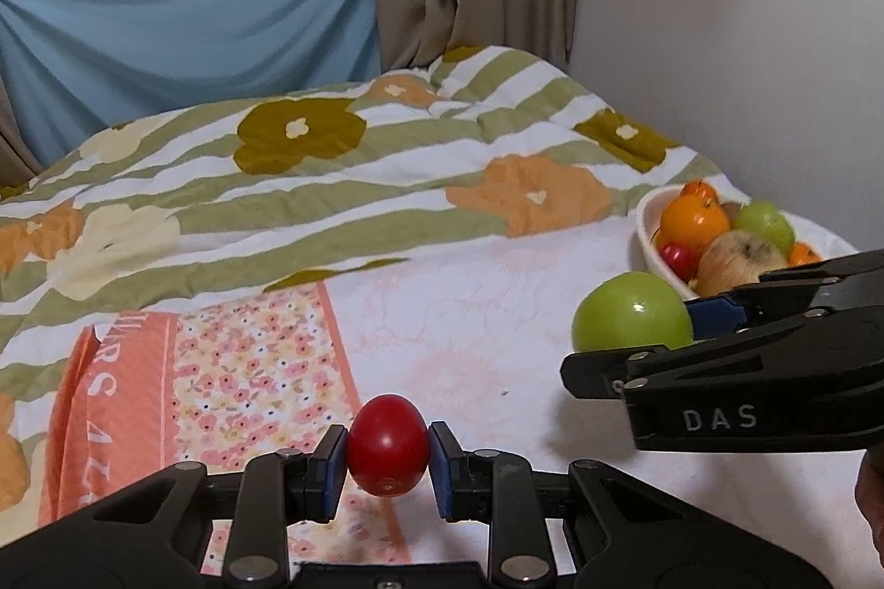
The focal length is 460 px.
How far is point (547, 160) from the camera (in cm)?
75.7
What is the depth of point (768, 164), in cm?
75.8
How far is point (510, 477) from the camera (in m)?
0.095
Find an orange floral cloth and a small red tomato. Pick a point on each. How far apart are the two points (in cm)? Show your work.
Orange floral cloth: at (535, 193), depth ≈ 70.7 cm
Small red tomato: at (388, 452), depth ≈ 13.6 cm
Offset across the image ≈ 35.6 cm
Depth offset = 70.7 - 13.6 = 57.1 cm
Total distance = sqrt(offset across the image^2 + depth offset^2) = sqrt(35.6^2 + 57.1^2) = 67.3 cm
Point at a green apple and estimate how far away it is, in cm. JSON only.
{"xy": [635, 307], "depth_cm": 16.3}
